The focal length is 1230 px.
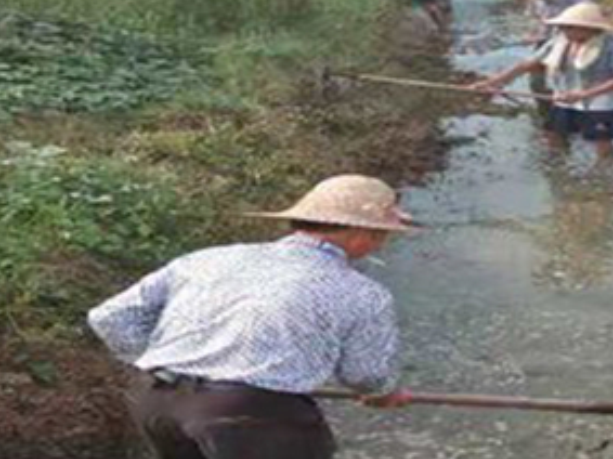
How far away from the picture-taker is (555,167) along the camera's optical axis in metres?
9.12

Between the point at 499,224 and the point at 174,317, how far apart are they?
4369 millimetres

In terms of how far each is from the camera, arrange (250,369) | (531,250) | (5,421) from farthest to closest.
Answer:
1. (531,250)
2. (5,421)
3. (250,369)

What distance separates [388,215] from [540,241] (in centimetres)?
381

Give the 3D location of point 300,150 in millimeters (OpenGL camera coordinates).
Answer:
(-42, 519, -8062)

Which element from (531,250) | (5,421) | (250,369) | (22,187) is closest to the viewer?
(250,369)

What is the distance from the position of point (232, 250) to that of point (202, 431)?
58 centimetres

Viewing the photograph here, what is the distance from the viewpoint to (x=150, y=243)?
6.16 metres

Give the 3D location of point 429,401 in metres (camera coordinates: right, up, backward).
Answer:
(0.43, -0.60, -4.30)

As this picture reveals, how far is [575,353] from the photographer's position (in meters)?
5.86

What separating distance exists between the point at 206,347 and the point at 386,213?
2.36 ft

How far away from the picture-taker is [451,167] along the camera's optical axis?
30.4 feet

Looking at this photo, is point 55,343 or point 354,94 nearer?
point 55,343

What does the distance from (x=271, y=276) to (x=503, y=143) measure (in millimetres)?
6391

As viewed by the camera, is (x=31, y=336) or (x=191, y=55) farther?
(x=191, y=55)

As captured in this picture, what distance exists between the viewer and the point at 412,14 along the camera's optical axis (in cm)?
1449

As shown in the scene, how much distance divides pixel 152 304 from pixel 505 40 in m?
11.3

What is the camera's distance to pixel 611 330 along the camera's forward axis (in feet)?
20.1

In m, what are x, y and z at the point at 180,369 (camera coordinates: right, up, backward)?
(-0.39, -0.43, -3.88)

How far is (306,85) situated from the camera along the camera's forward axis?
964cm

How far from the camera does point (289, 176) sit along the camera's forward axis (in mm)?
7619

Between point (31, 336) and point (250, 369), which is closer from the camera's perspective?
point (250, 369)

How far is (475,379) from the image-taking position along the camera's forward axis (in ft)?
18.6
